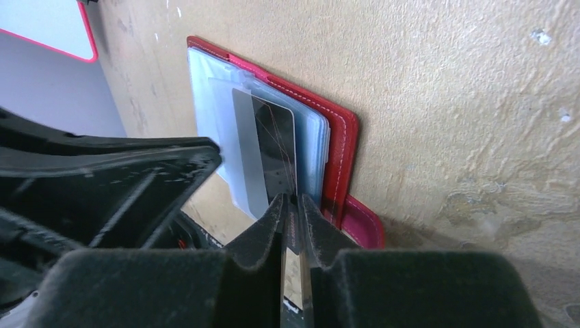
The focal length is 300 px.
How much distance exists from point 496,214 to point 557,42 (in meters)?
0.049

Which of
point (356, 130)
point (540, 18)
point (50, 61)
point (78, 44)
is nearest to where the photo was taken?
point (540, 18)

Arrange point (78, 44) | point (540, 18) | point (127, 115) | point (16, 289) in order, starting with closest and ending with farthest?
point (540, 18) < point (16, 289) < point (78, 44) < point (127, 115)

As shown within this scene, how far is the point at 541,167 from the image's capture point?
3.02 inches

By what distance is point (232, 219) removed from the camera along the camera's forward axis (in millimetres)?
283

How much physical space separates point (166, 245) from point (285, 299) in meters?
0.275

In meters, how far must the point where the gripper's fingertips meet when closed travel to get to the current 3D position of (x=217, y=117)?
0.082

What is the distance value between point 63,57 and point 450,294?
777mm

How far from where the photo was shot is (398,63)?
0.322 feet

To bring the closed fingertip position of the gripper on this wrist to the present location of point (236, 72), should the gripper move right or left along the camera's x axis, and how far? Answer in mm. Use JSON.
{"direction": "left", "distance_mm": 31}

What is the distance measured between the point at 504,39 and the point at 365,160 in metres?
0.063

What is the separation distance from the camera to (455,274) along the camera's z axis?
0.032m

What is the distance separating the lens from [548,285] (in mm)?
86

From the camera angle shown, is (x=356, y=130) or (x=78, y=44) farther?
(x=78, y=44)

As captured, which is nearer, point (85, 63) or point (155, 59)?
point (155, 59)

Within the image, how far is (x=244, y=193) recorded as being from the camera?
20.0cm

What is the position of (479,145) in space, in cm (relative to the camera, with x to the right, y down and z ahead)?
(5.4, -0.7, 8.7)

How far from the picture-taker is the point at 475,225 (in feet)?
0.316

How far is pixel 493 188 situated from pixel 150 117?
1.369 feet

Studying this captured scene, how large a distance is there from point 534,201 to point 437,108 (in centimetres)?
3.7

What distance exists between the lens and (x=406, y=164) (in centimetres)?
10.9

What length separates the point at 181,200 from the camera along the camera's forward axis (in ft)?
0.557

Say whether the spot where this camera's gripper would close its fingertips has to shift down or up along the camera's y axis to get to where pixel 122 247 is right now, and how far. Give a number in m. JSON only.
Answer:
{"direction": "down", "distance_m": 0.028}

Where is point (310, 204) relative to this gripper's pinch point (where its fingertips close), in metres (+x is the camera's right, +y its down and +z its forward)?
(0.008, 0.000, -0.026)

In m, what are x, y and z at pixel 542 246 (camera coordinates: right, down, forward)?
(0.070, 0.022, 0.083)

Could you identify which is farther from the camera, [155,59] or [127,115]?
[127,115]

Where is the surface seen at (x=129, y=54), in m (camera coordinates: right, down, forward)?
(-0.212, -0.147, 0.376)
